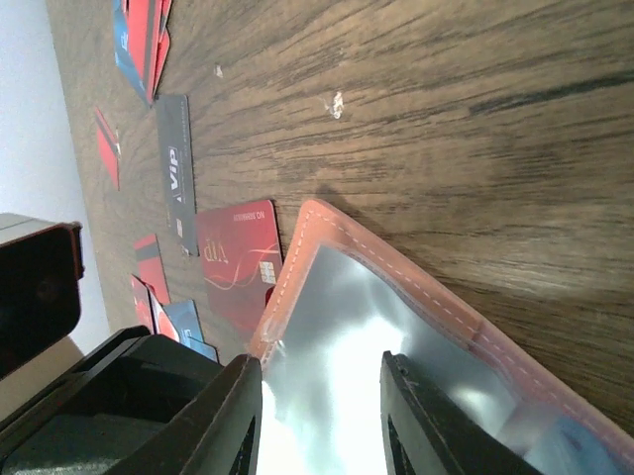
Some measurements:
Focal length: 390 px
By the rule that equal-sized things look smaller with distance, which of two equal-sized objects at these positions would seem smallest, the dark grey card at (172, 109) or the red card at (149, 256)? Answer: The red card.
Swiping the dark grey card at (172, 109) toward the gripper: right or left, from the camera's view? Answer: Right.
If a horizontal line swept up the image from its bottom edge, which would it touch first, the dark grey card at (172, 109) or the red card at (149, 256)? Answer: The red card.
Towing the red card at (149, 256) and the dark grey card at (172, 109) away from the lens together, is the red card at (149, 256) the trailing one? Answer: No.
